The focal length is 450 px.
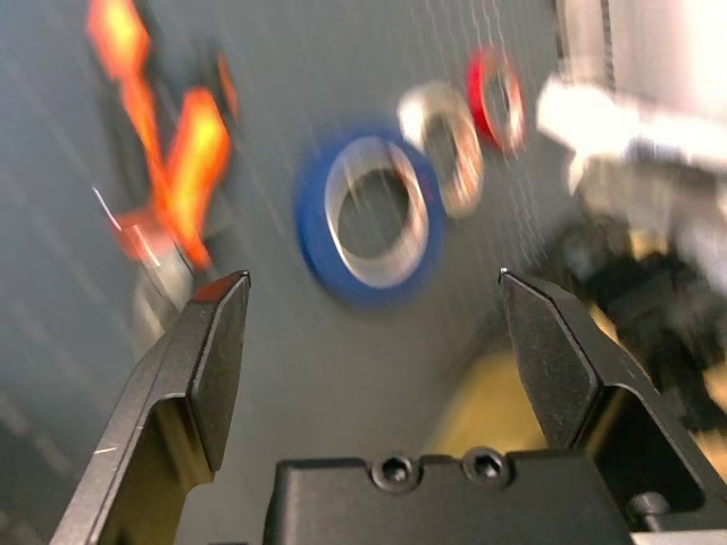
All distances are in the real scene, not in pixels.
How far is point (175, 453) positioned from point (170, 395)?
1.4cm

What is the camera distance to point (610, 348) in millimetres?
89

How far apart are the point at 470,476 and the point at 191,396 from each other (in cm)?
5.0

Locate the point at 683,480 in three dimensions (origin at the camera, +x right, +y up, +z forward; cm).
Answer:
(4.9, -3.2, 6.8)

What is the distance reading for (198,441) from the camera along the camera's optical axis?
8.6 cm

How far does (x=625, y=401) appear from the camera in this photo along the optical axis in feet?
0.262

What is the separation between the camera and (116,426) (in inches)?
2.84

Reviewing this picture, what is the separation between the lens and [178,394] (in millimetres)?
78

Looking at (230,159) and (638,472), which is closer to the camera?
(638,472)

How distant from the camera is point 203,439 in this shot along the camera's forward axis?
8.6 cm

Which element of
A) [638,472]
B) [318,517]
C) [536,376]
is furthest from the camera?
[536,376]

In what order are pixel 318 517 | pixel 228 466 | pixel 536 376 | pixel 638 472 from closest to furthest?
1. pixel 318 517
2. pixel 638 472
3. pixel 536 376
4. pixel 228 466

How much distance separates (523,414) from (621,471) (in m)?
0.340

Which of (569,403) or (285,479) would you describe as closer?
(285,479)

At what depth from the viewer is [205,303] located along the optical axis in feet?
0.333

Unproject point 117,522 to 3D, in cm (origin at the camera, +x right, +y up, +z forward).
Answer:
(-3.5, -3.6, 6.4)

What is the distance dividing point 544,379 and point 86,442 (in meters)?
0.184

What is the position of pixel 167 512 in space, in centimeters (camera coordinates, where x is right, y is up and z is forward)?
(-3.6, -4.3, 8.1)

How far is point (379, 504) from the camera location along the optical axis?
58mm

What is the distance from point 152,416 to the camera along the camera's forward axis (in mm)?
76

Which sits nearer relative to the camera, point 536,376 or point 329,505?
point 329,505

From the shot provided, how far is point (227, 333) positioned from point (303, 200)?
0.551 feet
